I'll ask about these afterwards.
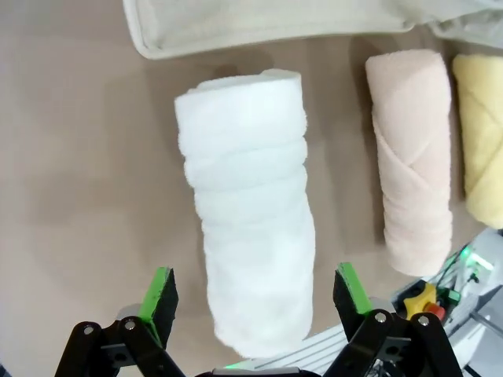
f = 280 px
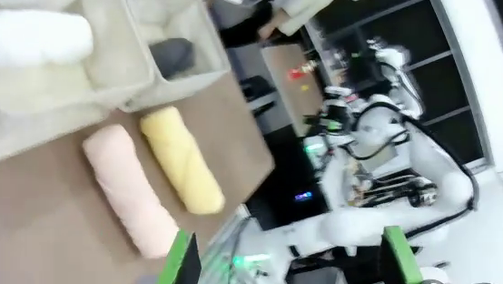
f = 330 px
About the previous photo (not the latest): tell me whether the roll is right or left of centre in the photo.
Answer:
Right.
